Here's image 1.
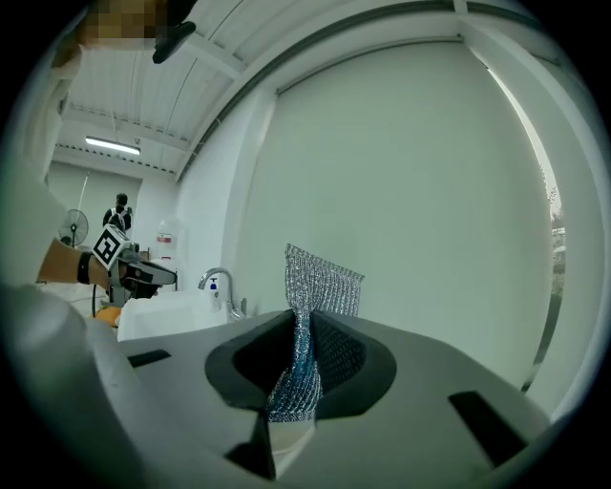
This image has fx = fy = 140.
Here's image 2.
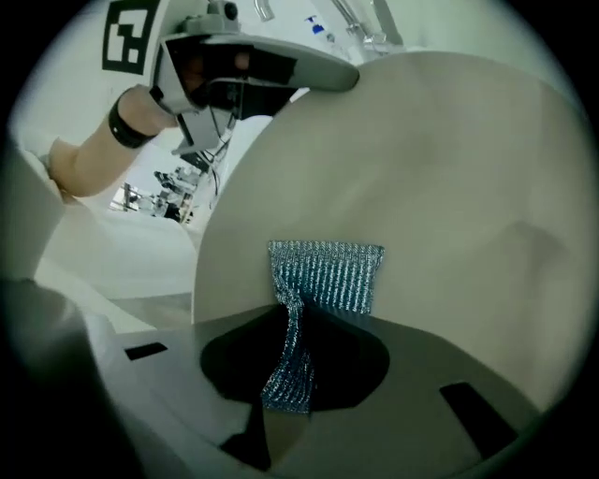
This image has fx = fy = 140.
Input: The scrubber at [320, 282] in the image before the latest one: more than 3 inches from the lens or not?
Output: Yes
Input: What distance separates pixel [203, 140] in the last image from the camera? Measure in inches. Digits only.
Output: 4.2
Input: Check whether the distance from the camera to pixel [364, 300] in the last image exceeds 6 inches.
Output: No
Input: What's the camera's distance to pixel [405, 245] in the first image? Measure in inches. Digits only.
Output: 14.8
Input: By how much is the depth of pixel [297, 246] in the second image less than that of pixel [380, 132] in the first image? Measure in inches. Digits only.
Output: 12.6
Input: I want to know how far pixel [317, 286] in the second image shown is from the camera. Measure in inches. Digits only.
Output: 4.5
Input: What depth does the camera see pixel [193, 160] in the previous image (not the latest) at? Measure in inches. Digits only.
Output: 78.9
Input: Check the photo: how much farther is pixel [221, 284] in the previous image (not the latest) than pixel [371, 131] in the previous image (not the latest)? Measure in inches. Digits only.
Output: 8.0
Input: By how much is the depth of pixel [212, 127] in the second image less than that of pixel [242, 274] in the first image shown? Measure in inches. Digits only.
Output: 27.4
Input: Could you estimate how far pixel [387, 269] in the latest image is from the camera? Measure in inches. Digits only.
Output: 4.3
